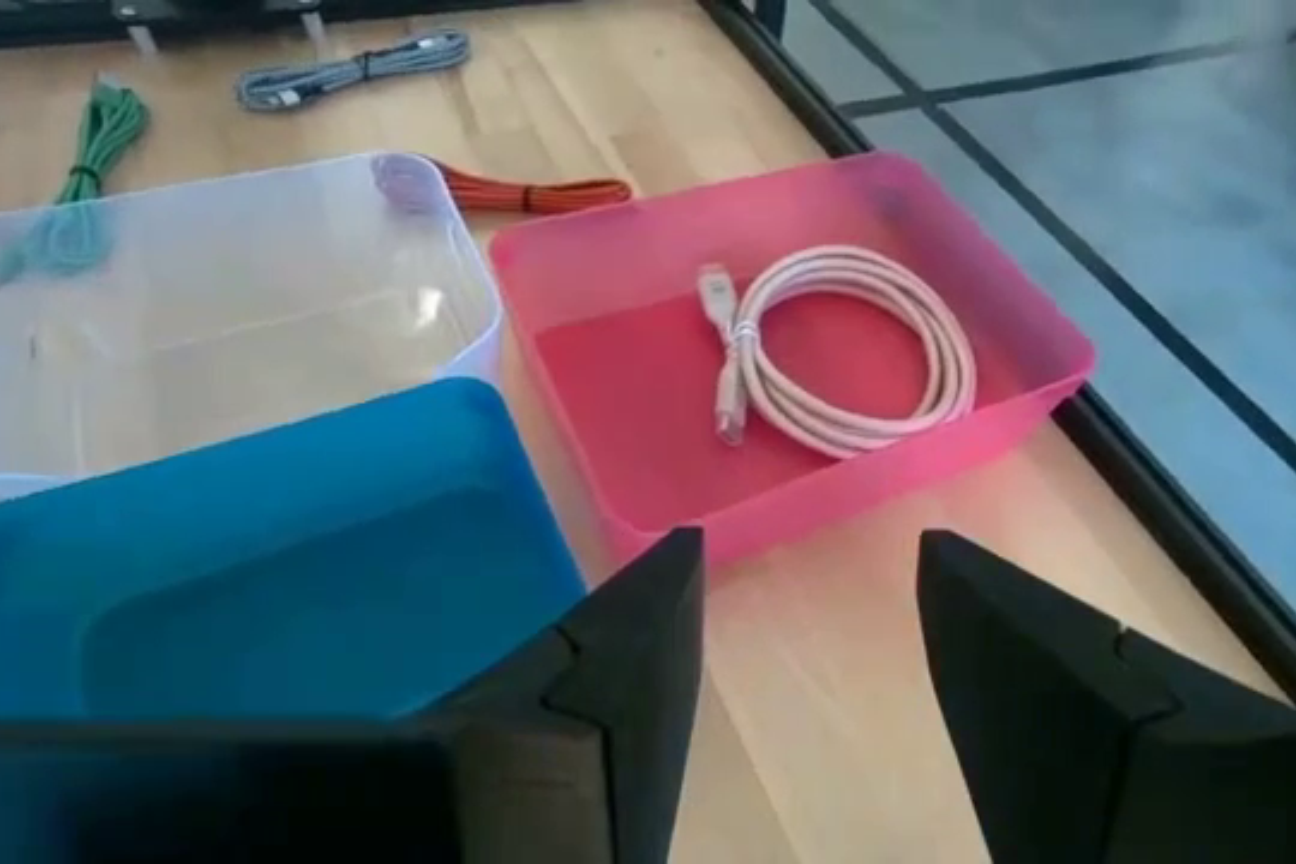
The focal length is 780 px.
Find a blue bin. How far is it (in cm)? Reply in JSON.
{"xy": [303, 572], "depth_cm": 33.1}
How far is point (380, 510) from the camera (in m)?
0.350
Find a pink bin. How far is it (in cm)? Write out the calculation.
Location: (596, 267)
Opposite edges: (558, 419), (997, 248)
Apparent size = sqrt((997 - 558)^2 + (419 - 248)^2) = 471 px
Physical size: about 25.8 cm
Distance = focal length * physical size / apparent size = 780 * 25.8 / 471 = 42.7 cm
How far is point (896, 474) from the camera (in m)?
0.371
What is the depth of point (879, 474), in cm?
36.0
